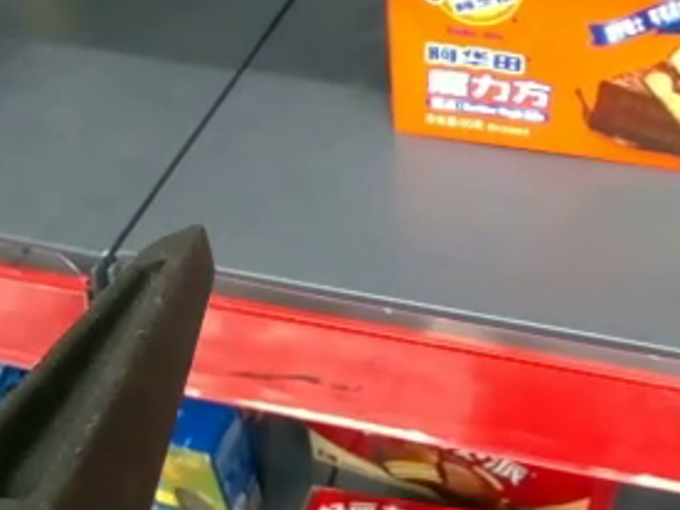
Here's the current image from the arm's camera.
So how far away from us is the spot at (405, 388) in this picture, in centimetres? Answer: 27.3 centimetres.
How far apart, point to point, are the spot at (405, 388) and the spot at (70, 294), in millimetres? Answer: 124 millimetres.
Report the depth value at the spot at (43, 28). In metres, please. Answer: 0.401 metres.
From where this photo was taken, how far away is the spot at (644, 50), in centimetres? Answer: 26.9 centimetres.
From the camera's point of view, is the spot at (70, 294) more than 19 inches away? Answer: No.
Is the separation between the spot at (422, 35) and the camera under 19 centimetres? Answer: No.
